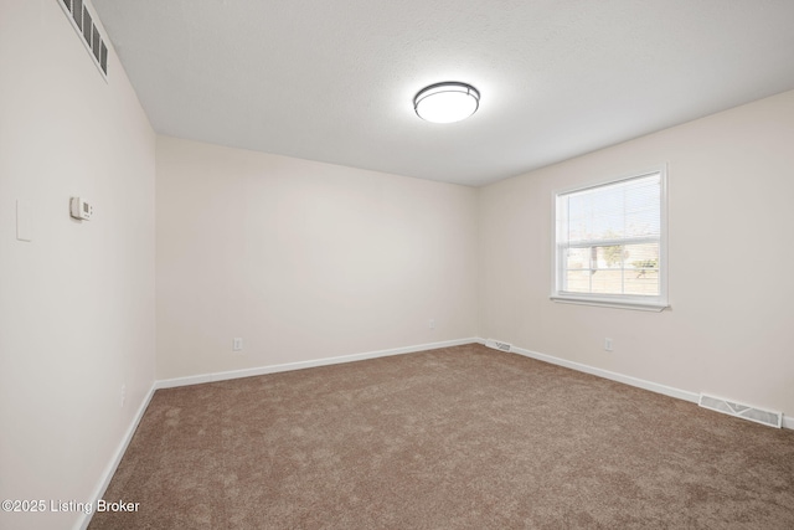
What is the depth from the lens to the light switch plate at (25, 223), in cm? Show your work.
Edge pixels: (22, 199), (23, 241)
True size across the line of sight ≈ 13.9 cm
Size in the image = √((23 - 22)² + (241 - 199)²) = 42 px
Focal length ≈ 330 px
Distance from the camera = focal length × true size / size in the image = 330 × 13.9 / 42 = 109.2 cm
